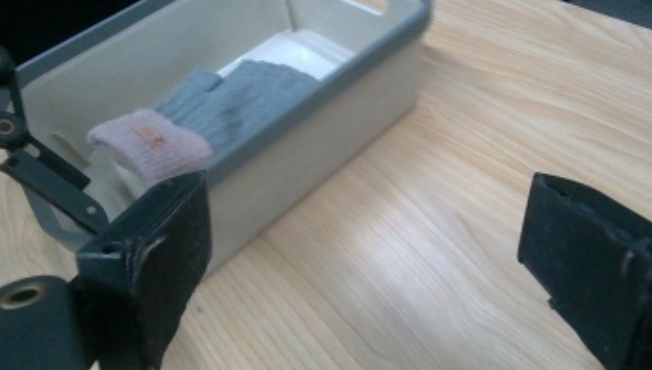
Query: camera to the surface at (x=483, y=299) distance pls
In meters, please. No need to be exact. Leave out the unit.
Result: 0.23
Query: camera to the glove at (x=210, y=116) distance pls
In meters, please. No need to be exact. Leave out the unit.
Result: 0.30
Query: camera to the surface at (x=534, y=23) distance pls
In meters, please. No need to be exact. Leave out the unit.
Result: 0.36
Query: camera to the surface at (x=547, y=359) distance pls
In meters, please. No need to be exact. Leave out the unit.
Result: 0.21
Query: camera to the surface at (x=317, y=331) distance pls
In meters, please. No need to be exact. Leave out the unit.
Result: 0.23
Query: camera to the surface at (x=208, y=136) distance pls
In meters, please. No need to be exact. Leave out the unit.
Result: 0.29
